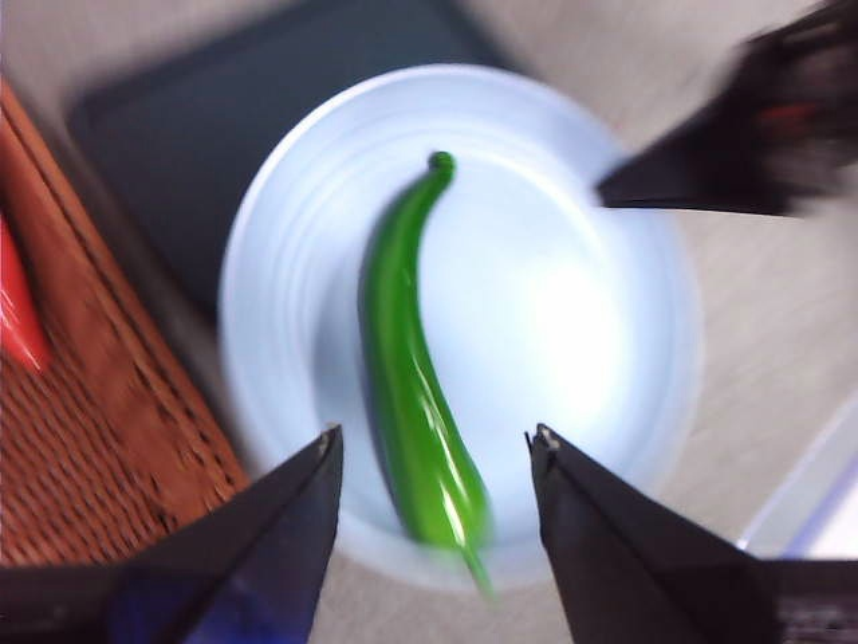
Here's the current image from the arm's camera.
Prompt: Should a person facing the camera turn left to look at the brown wicker basket @ (117, 455)?
Response: no

Prompt: To hold on to the plate @ (558, 305) for as long as possible while panning, which way should the camera go, right or left?
Response: right

